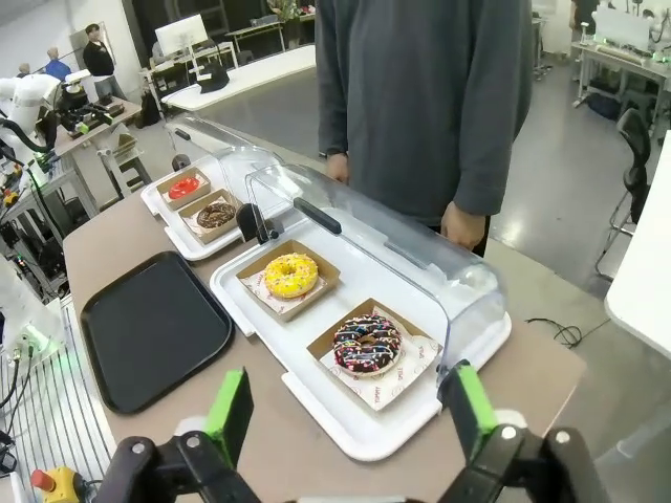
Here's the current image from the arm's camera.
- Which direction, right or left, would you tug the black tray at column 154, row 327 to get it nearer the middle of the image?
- Right.
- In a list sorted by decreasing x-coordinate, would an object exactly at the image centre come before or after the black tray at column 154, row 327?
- Before.
